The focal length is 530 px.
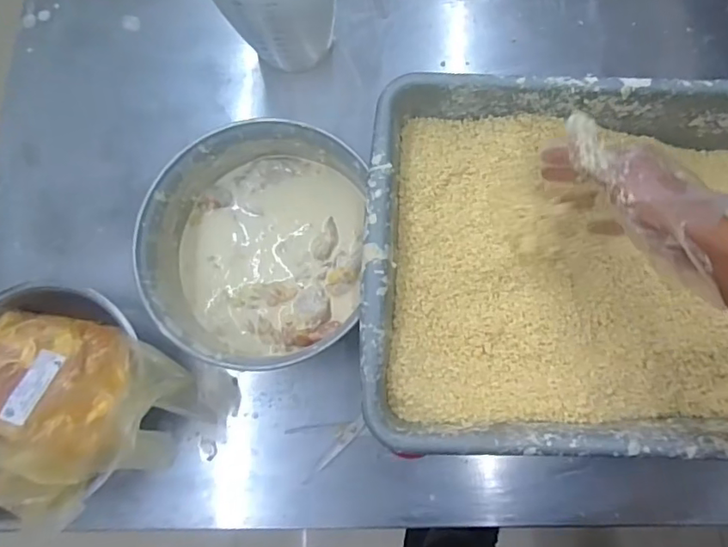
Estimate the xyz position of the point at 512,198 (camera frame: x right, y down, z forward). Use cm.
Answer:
(14.8, -7.4, 50.8)

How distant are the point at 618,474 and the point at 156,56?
733 mm

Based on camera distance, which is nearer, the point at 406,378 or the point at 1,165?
the point at 406,378

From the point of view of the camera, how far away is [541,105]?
0.500 m

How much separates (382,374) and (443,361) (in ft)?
0.223

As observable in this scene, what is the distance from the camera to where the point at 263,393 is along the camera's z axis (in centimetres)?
60.6

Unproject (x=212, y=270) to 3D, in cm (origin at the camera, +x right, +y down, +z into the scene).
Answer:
(-15.5, -0.5, 57.2)

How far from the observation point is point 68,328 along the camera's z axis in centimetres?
58.3

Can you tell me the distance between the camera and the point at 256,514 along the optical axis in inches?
23.31

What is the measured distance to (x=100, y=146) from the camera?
666mm

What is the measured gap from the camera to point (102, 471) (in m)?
0.533

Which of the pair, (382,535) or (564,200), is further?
(382,535)

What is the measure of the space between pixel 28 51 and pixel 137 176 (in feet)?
0.736

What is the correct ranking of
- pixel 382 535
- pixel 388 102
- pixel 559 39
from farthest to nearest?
pixel 382 535 → pixel 559 39 → pixel 388 102

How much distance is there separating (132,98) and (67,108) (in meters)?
0.077

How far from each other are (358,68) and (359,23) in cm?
5.6

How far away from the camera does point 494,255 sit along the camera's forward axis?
1.665ft

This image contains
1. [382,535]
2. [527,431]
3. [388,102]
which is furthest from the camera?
[382,535]

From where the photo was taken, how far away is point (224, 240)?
574mm

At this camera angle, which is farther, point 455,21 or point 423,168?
point 455,21

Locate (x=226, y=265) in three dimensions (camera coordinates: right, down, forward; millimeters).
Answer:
(-141, -10, 570)

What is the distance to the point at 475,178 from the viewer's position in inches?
20.65

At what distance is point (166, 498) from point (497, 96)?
530 mm
